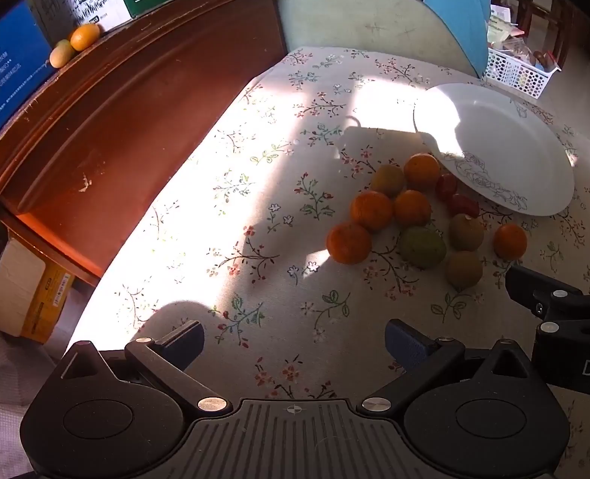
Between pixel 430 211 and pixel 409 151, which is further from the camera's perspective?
pixel 409 151

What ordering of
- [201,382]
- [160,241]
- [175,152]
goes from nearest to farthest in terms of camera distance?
[201,382] < [160,241] < [175,152]

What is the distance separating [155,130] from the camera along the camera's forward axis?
0.252 meters

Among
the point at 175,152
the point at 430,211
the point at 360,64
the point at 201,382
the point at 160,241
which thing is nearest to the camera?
the point at 201,382

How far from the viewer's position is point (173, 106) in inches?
10.21

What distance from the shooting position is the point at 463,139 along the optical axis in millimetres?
245

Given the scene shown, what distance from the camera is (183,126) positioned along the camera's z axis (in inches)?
11.26

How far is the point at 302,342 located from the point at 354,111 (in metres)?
0.252

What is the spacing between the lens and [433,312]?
17.4cm

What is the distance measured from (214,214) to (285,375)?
0.154 metres

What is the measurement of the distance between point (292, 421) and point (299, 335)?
0.132m

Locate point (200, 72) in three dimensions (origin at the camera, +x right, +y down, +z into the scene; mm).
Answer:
(-109, -196, 271)

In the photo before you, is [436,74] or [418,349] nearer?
[418,349]

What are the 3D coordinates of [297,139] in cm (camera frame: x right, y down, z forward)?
(0.3, -10.6, 28.3)

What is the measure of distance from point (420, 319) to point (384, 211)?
82 mm

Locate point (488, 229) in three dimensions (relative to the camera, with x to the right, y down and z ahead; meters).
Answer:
(0.165, -0.011, 0.198)

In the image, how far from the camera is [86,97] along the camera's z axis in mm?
163

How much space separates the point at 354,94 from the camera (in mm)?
309

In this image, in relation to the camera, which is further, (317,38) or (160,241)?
(317,38)

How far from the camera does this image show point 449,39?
27.5cm

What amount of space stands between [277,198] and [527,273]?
20.1cm

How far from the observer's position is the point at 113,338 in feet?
0.655

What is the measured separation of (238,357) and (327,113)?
26.7 centimetres
